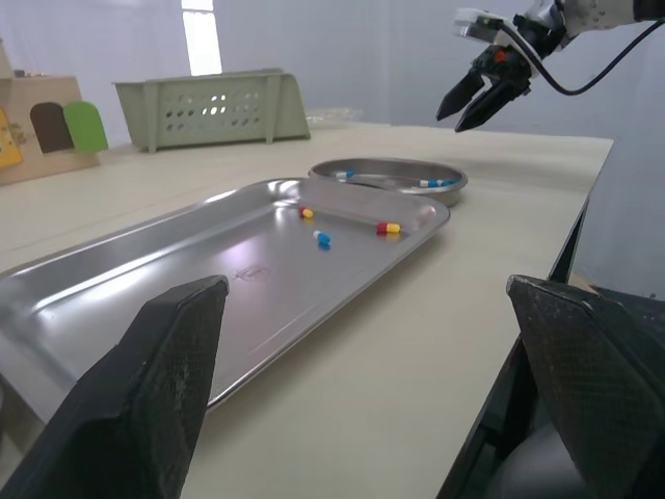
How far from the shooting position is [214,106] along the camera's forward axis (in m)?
0.68

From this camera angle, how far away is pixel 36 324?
9.79 inches

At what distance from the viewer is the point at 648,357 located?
62mm

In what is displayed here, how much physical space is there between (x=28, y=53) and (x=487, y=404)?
0.95 m

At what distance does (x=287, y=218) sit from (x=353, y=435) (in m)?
0.25

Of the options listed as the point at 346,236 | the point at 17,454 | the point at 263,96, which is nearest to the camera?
the point at 17,454

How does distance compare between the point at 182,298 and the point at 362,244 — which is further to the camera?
the point at 362,244

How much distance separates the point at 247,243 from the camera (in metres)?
0.34

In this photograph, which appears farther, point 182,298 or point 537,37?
point 537,37

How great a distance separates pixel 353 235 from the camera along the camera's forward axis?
1.147 feet

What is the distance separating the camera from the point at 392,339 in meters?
0.23

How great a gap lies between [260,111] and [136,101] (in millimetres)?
198

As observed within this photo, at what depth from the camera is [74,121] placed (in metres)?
0.58

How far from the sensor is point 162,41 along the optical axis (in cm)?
92.6

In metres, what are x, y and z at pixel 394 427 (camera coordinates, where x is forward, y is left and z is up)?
(0.172, -0.023, -0.075)

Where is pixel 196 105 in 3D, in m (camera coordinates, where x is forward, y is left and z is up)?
(0.670, 0.237, 0.240)

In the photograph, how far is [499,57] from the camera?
0.44m

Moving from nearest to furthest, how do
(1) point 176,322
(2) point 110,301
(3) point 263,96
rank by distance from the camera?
(1) point 176,322, (2) point 110,301, (3) point 263,96

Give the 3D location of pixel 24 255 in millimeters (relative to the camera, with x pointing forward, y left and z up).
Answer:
(331, 262, -4)

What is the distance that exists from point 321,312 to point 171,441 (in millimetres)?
139

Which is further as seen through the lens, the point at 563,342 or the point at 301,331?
the point at 301,331

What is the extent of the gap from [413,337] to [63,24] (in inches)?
36.27

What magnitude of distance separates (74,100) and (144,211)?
0.30m
